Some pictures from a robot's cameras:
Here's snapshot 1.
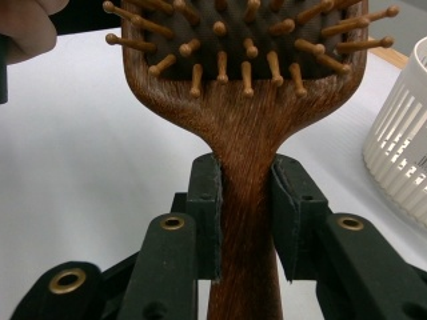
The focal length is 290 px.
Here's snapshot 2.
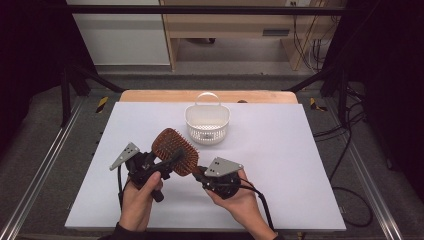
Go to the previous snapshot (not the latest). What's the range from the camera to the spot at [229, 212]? 8.2 cm from the camera.
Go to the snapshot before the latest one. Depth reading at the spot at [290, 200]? Depth: 7.0 cm.
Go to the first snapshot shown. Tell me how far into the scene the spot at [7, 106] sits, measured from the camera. It's 28.7 cm away.
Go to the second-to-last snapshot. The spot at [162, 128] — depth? About 28.2 cm from the camera.
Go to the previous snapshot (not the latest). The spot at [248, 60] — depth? It's about 7.7 cm away.
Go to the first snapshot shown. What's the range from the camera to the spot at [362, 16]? Depth: 7.7 cm.
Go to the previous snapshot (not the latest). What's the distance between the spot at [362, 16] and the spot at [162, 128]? I'd say 22.3 cm.
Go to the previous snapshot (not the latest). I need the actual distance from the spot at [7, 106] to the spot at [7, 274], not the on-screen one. I get 18.1 cm.
